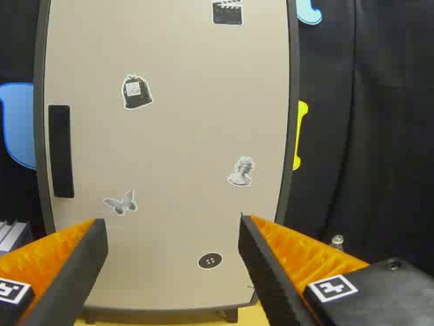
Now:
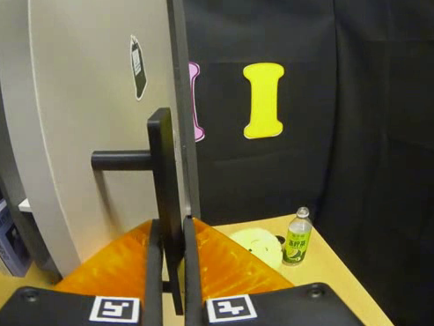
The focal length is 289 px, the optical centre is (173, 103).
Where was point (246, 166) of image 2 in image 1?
hidden
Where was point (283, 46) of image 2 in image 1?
[308, 85]
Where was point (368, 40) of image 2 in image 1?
[384, 85]
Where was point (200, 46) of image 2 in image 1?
hidden
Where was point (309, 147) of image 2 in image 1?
[318, 183]
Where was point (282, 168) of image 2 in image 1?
[291, 202]
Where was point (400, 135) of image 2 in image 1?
[407, 173]
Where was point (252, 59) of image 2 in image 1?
hidden
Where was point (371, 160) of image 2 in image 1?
[376, 196]
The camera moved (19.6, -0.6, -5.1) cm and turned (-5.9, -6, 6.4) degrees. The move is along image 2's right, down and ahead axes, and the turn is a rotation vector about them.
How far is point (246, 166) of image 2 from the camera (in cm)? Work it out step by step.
Same point in image 1: hidden, so can't triangulate
Depth: about 105.4 cm
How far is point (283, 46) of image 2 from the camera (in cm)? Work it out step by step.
Same point in image 1: (308, 85)
Lens distortion: too large to triangulate
Depth: about 99.9 cm
